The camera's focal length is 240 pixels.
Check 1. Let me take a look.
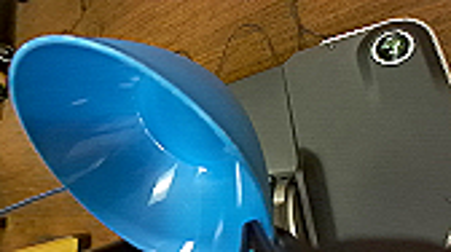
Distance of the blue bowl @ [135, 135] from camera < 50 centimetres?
yes
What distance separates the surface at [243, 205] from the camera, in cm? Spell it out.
seventeen centimetres
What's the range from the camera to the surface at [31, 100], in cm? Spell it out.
thirteen centimetres
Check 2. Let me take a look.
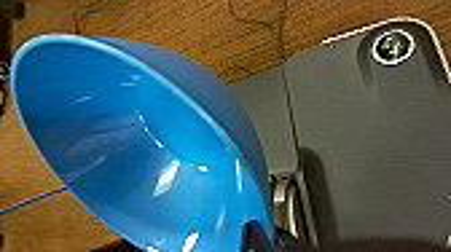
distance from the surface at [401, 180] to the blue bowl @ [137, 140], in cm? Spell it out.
thirty-seven centimetres
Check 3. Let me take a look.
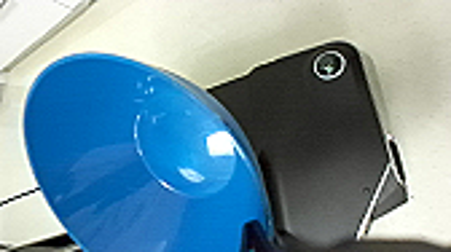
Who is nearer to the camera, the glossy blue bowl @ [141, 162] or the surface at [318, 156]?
the glossy blue bowl @ [141, 162]
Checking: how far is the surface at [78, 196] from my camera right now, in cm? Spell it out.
nineteen centimetres
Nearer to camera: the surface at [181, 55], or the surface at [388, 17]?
the surface at [388, 17]
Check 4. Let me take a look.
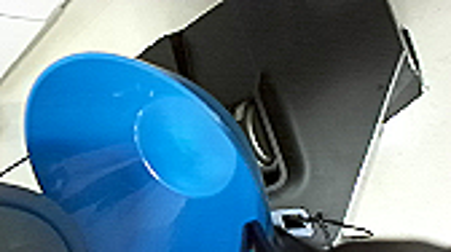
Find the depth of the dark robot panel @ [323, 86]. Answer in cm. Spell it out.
forty-one centimetres
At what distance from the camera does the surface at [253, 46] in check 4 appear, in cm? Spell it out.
forty-six centimetres
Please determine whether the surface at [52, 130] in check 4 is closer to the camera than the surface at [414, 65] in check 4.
yes
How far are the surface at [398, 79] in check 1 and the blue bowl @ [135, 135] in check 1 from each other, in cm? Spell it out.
thirty-nine centimetres
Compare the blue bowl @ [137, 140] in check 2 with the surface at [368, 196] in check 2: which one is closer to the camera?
the blue bowl @ [137, 140] in check 2
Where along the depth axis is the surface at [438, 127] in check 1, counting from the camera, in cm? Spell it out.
thirty-four centimetres
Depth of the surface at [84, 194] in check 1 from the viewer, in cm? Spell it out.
eighteen centimetres
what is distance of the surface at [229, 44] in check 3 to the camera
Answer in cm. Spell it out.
ninety centimetres
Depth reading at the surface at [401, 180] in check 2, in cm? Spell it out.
thirty-six centimetres
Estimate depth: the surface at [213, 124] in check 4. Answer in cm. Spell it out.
seventeen centimetres
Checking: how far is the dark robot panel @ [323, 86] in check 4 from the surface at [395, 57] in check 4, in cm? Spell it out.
eleven centimetres
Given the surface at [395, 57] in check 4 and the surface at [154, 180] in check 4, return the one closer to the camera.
the surface at [154, 180] in check 4
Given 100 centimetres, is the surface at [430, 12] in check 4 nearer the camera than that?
yes
